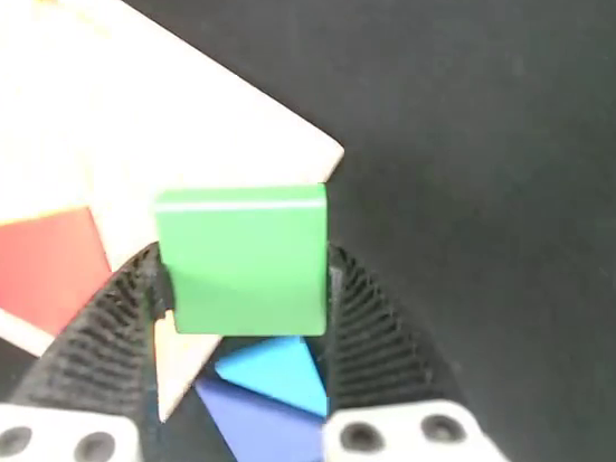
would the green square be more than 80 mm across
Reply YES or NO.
NO

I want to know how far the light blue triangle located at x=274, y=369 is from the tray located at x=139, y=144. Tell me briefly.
Straight line: 94 mm.

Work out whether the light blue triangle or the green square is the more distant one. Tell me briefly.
the light blue triangle

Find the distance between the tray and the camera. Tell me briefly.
173 mm, roughly.

